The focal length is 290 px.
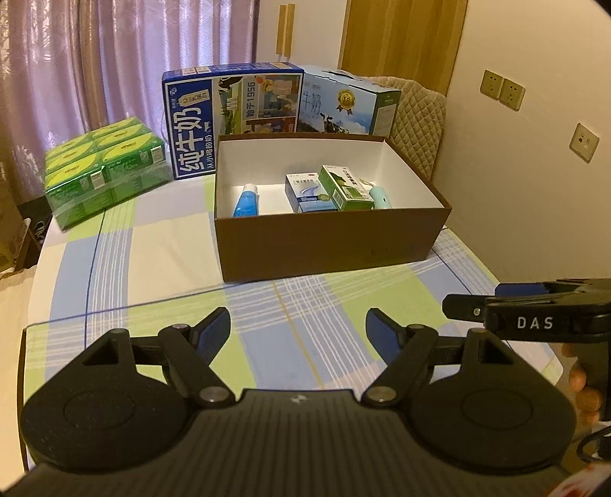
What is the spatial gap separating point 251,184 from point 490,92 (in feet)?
2.868

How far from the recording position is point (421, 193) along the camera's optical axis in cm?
46.0

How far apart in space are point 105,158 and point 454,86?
1121 mm

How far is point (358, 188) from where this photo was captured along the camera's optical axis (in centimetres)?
48.6

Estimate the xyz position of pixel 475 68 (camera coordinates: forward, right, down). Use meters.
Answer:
(0.724, 0.630, -0.620)

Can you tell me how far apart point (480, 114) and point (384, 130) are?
0.502 m

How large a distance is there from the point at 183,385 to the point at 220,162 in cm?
49.6

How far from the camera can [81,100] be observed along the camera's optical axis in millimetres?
955

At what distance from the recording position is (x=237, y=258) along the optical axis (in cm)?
36.5

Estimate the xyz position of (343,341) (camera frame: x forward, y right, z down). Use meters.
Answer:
(0.348, 0.058, 0.126)

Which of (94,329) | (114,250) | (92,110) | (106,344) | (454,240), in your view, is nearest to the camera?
(106,344)

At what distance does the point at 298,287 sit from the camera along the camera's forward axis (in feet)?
1.334

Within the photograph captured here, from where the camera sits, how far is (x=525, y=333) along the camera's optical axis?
0.359ft

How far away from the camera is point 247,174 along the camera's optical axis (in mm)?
550

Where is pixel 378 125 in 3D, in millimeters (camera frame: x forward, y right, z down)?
(589, 181, -265)

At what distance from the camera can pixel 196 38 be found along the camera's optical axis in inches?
40.72

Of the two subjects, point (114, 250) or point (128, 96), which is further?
point (128, 96)

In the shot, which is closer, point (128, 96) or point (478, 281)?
point (478, 281)

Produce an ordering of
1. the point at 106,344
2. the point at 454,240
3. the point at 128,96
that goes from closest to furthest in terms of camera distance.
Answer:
the point at 106,344, the point at 454,240, the point at 128,96

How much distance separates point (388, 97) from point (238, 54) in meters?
1.062

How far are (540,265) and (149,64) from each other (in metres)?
1.858

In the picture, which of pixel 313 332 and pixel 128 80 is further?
pixel 128 80

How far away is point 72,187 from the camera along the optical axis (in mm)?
392
